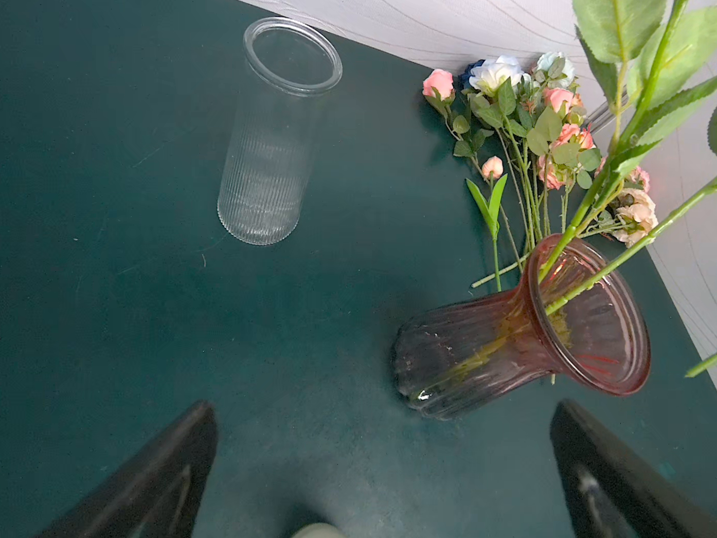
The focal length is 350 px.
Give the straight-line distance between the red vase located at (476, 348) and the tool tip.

Approx. 19 centimeters

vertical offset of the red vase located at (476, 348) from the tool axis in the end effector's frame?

11 centimeters down

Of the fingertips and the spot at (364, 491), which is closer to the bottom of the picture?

The spot at (364, 491)

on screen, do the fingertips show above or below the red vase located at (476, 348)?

Below

